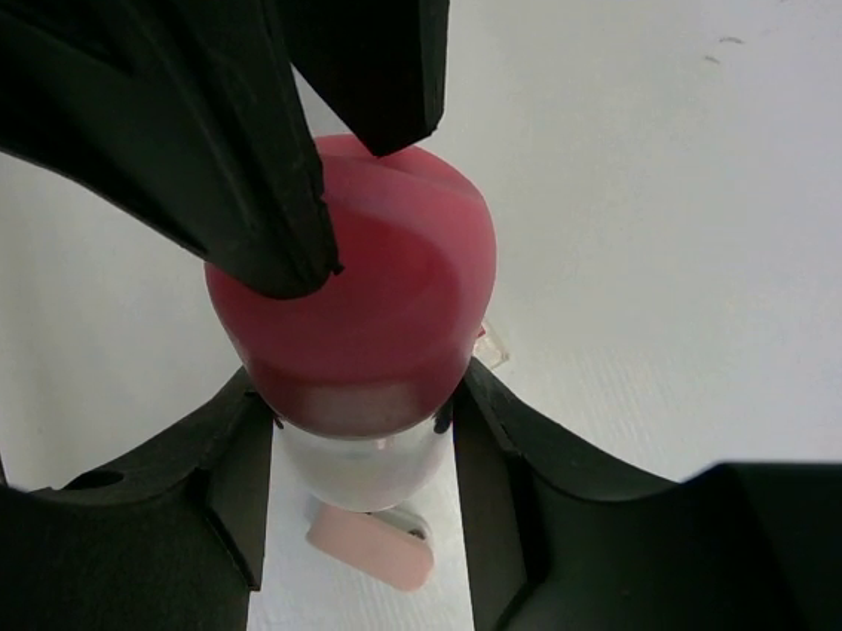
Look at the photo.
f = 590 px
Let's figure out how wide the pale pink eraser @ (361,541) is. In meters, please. Approx. 0.025m
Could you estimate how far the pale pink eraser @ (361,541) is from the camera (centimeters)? Approx. 28.1cm
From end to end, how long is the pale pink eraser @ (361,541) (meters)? Approx. 0.061m
